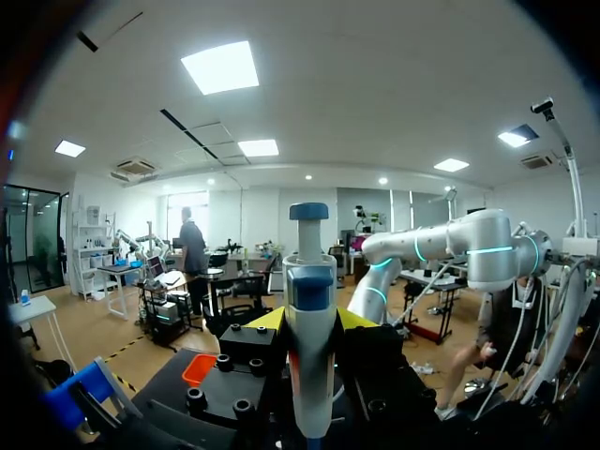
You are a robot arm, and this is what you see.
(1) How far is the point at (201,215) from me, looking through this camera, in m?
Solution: 5.017
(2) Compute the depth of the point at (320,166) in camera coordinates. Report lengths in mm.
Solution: 3727
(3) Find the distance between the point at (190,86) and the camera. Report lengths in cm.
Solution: 123.1
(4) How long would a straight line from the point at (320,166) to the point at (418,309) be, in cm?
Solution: 319.3
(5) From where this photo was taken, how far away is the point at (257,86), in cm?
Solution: 147.0
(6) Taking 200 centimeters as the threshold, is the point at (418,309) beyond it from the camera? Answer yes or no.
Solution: yes
